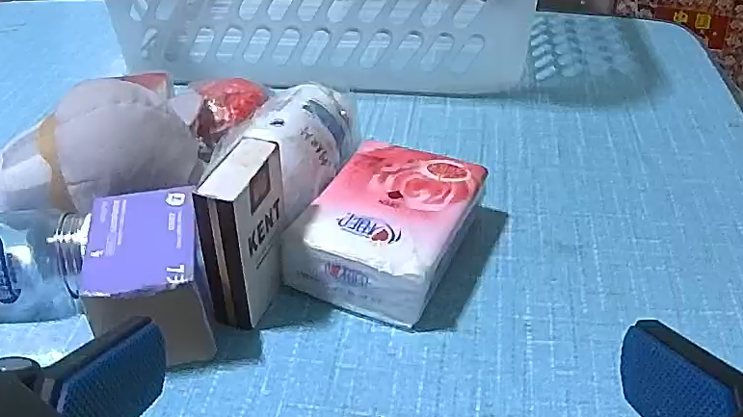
If the gripper ignored the item closer to the image's bottom edge, which of the white roll or the pink tissue pack at (x=390, y=229) would it pick?
the white roll
Tapping the purple box at (x=143, y=263) on its left edge sends it which way, toward the centre or away from the centre of the image?
toward the centre
Sweeping your gaze down the frame from its upper edge, which would you notice first, the white roll or the Kent cigarette pack at (x=244, y=242)?
the white roll
Should someone behind the camera, looking the same way, grab the purple box at (x=143, y=263) with their right or left hand to avoid reaching across their body?
left
